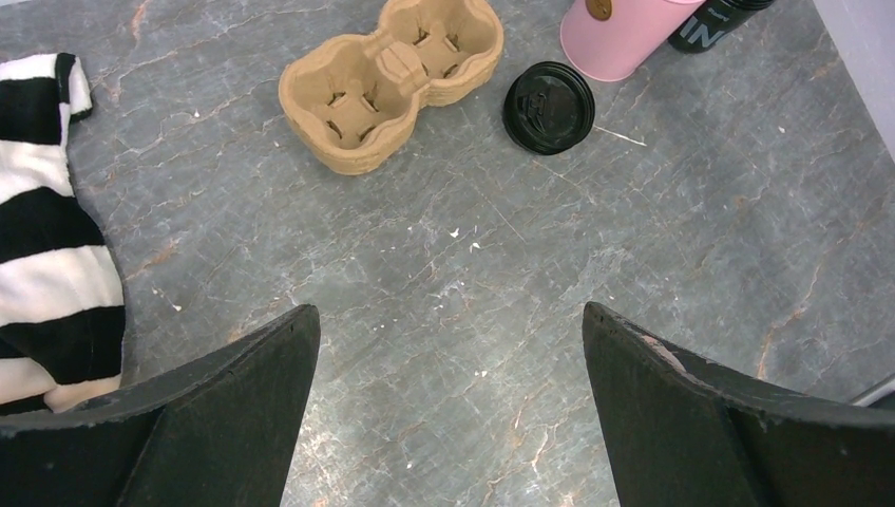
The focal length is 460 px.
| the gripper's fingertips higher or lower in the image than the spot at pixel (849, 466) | higher |
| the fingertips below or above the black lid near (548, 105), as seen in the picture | below |
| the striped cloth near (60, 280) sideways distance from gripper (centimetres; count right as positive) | -31 |
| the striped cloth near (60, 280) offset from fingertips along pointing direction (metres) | 0.13 |
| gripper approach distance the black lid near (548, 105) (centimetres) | 35 |
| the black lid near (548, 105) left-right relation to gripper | right |
